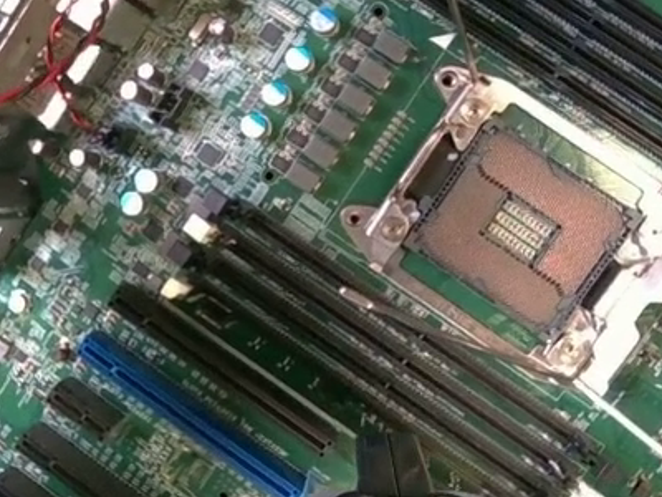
What width must the gripper clear to close on the square CPU socket at (518, 222)?
approximately 5.8 centimeters
